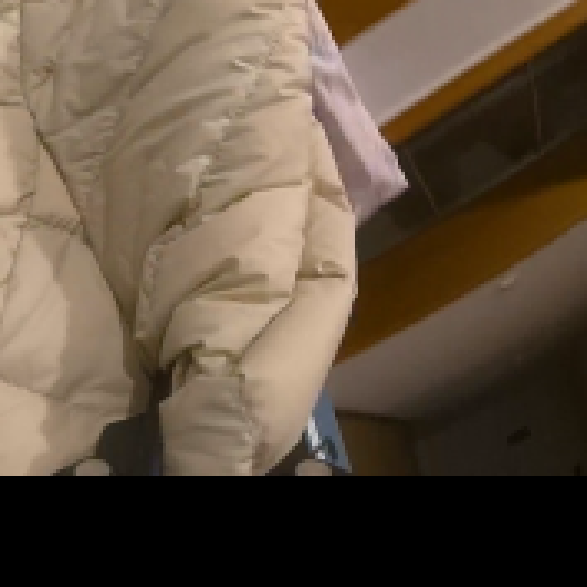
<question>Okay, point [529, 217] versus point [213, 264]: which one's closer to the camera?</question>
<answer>That's point [213, 264].</answer>
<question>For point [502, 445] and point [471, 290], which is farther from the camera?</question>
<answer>I'd go with point [502, 445].</answer>
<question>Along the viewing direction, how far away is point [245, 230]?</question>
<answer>0.3 feet.</answer>
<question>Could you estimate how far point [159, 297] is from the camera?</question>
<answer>The depth is 0.3 feet.</answer>
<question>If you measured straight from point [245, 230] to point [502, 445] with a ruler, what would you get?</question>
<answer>Just about 15.1 feet.</answer>
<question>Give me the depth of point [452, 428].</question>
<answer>About 13.5 feet from the camera.</answer>
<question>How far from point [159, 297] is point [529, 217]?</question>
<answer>It comes to 5.3 feet.</answer>
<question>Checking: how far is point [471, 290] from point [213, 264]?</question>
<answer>Looks like 5.2 feet.</answer>
